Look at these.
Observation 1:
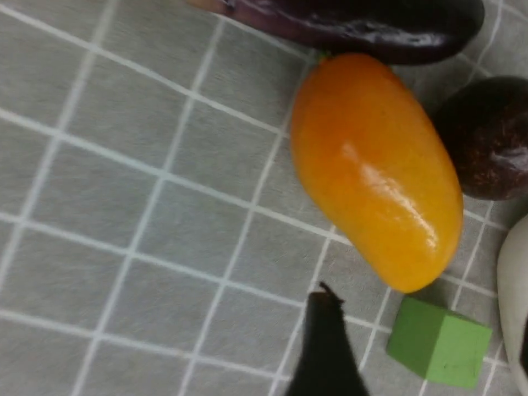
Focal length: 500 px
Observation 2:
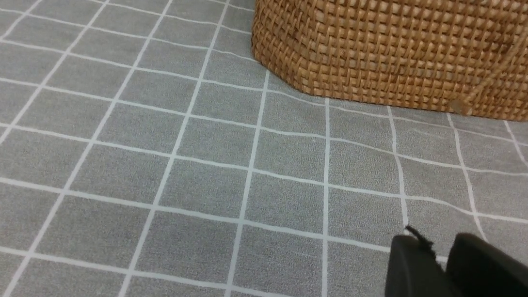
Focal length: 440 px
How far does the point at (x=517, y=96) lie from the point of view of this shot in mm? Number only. 336
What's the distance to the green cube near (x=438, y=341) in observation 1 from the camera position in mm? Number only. 267
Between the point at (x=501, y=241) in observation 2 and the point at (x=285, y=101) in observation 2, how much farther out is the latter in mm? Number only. 58
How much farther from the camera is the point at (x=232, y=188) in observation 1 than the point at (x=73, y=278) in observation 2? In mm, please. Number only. 44
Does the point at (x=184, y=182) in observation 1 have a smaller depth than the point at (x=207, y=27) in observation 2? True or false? true
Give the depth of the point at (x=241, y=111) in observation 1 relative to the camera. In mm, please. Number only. 249
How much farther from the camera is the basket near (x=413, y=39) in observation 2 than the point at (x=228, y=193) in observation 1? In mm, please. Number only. 51
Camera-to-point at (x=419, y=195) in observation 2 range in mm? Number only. 284
